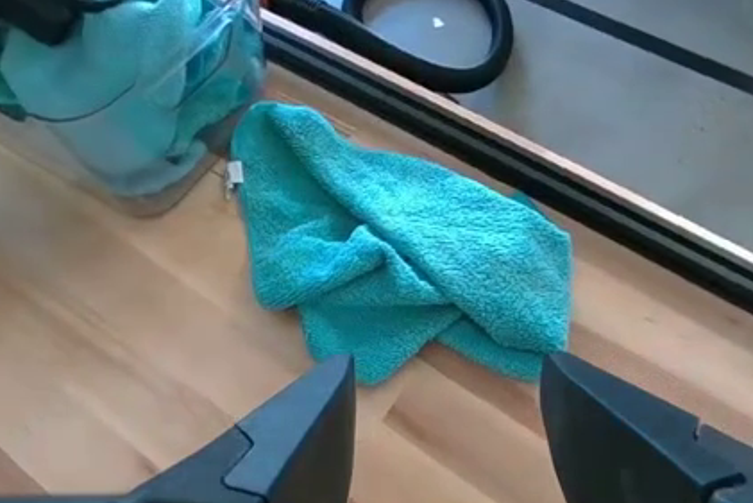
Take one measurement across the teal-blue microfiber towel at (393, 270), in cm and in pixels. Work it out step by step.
Physical span: about 22.8 cm
Edges: (242, 205), (564, 344)
Apparent span = sqrt((564 - 242)^2 + (344 - 205)^2) = 351 px
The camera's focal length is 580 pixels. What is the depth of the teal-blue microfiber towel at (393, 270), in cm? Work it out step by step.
Depth = focal length * physical span / apparent span = 580 * 22.8 / 351 = 37.7 cm
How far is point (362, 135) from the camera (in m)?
0.427
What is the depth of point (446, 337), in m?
0.345
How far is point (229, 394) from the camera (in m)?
0.337
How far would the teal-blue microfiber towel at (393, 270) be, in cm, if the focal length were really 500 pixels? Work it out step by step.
Depth = focal length * physical span / apparent span = 500 * 22.8 / 351 = 32.5 cm
